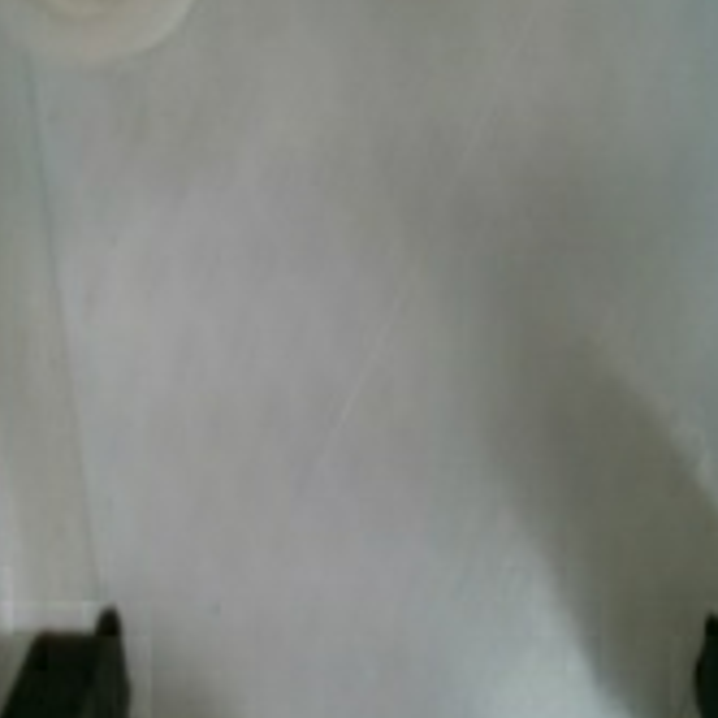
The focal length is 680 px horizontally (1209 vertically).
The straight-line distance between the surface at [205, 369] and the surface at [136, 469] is 18 mm.
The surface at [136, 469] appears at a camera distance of 133 mm.
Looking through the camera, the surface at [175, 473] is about 133 mm away.
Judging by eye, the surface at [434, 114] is 123 mm from the camera.
